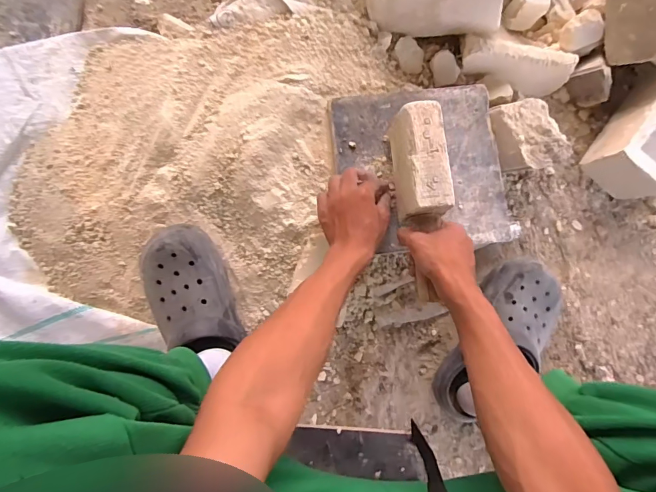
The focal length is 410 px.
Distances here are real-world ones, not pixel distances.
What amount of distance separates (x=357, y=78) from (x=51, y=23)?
19.36 inches

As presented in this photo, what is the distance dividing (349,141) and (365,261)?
0.207 m

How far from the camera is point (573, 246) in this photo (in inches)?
27.57

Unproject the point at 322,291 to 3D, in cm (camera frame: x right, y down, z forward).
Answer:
(-0.6, 4.7, 42.5)

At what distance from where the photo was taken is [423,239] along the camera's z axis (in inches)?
19.60

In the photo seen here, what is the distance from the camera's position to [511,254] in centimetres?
69.4

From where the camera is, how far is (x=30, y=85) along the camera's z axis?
635mm

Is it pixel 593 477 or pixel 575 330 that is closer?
pixel 593 477

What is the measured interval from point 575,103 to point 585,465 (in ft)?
2.029

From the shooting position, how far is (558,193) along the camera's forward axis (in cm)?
70.8

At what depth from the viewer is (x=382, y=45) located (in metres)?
0.667

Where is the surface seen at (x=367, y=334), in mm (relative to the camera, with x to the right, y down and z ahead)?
(63, 143, 665)

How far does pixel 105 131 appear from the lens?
0.619m

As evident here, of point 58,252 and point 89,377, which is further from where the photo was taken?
point 58,252

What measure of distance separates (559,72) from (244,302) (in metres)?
0.606

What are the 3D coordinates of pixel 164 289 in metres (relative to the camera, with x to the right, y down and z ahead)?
(-0.220, 0.059, 0.553)

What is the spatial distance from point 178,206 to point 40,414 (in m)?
0.404

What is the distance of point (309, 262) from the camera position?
599mm

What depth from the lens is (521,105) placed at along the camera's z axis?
62.1 cm

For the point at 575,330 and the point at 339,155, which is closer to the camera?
the point at 339,155

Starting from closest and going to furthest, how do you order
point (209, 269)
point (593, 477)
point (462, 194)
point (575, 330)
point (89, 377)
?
point (89, 377) → point (593, 477) → point (209, 269) → point (462, 194) → point (575, 330)

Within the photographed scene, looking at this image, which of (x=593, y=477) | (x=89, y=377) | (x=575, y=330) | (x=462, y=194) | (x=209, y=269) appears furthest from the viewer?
(x=575, y=330)

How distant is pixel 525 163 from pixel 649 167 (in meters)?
0.189
